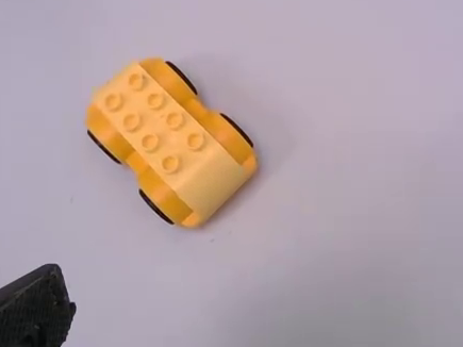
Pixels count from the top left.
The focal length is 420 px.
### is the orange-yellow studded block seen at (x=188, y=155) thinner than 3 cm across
Nope.

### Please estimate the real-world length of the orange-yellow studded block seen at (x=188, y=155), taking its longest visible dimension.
Around 8.8 cm.

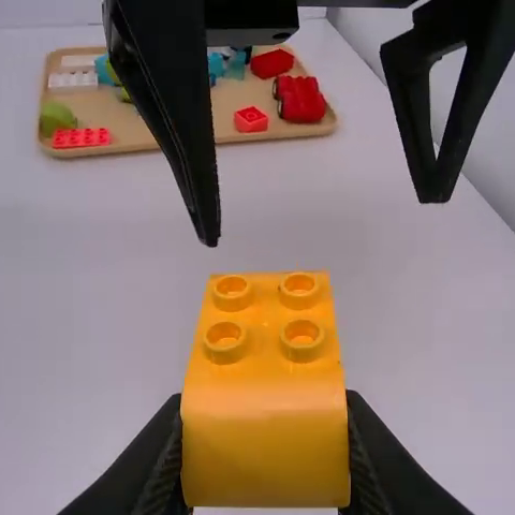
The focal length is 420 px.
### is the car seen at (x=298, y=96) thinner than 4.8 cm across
Nope.

